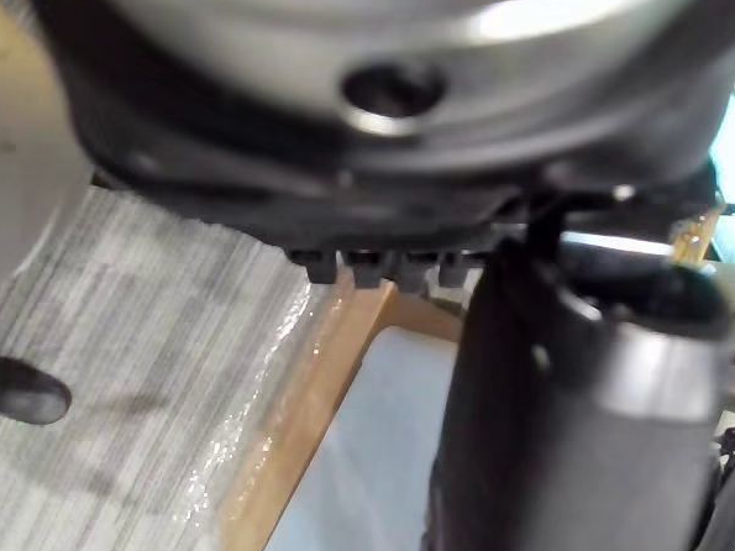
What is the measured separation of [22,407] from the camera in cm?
52.8

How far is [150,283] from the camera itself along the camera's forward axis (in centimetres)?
60.4

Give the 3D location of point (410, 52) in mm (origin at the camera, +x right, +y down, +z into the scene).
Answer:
(5, -23, 40)

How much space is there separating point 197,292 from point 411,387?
41.1 cm

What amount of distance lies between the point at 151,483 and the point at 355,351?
0.470 m

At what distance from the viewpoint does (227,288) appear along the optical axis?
0.660m

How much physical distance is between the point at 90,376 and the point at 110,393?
0.136ft

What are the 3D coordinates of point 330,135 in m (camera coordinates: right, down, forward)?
(-0.004, -0.017, 0.047)

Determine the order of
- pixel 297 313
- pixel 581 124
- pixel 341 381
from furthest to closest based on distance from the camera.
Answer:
pixel 297 313, pixel 341 381, pixel 581 124

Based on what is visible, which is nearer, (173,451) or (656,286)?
(656,286)

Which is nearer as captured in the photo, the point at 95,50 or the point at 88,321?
the point at 95,50

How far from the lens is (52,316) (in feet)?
1.821

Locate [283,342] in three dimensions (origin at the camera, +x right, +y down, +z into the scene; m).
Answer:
(-0.162, 0.133, 0.721)

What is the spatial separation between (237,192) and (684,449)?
0.215 feet

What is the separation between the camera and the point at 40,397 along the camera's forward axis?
1.776 feet

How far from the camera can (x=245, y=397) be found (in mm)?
723

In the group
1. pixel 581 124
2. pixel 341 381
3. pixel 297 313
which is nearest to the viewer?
pixel 581 124

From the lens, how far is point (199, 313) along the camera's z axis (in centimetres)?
64.7

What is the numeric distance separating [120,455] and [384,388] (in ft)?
1.640

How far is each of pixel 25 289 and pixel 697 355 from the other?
70.8 centimetres

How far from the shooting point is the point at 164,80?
1.82 inches

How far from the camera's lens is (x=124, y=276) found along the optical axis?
0.584 meters

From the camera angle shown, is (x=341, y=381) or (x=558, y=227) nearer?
(x=558, y=227)
